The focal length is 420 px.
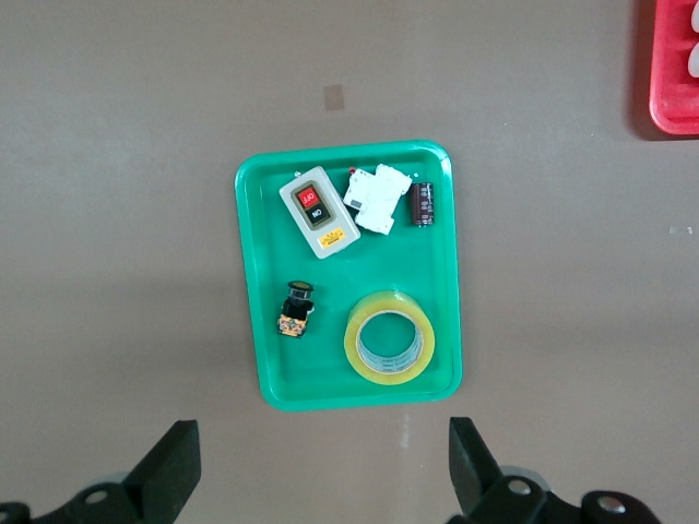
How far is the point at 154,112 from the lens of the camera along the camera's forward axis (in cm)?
52.7

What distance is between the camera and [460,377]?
548 millimetres

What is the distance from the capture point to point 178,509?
130 millimetres

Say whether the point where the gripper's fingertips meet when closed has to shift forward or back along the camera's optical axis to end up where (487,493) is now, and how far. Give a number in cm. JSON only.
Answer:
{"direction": "back", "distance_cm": 6.0}

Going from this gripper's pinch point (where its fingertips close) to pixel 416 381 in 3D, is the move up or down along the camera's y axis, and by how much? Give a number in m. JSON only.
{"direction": "down", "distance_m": 0.093}

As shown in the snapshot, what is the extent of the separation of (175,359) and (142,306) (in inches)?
3.35

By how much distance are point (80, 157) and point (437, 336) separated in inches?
20.42

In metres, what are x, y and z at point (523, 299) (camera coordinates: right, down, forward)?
(0.227, 0.044, 0.560)

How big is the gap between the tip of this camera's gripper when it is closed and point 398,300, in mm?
360

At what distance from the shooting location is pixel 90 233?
55.2 cm

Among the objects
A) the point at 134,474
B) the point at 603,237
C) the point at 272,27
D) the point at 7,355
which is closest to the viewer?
the point at 134,474

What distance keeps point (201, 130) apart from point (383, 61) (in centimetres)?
24.2

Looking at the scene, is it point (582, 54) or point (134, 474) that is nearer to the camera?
point (134, 474)

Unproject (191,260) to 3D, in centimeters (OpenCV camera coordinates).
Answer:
(-21.2, -0.8, 55.6)

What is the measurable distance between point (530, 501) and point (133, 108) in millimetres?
590

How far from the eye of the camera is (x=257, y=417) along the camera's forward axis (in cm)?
59.1

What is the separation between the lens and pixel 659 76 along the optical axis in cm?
49.6

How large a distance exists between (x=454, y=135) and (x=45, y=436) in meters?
0.70

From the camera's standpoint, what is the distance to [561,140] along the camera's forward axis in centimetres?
52.7

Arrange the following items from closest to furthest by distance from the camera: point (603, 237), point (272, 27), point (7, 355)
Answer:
point (272, 27) < point (603, 237) < point (7, 355)

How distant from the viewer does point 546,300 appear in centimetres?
56.0

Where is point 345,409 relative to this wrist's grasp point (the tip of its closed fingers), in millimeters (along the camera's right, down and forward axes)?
(0, 137, 424)

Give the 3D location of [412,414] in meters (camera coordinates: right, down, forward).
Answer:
(0.083, 0.205, 0.588)

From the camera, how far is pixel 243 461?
0.60 metres

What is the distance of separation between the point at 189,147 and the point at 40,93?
19.5 centimetres

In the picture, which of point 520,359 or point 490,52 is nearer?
point 490,52

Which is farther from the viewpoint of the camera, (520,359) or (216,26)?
(520,359)
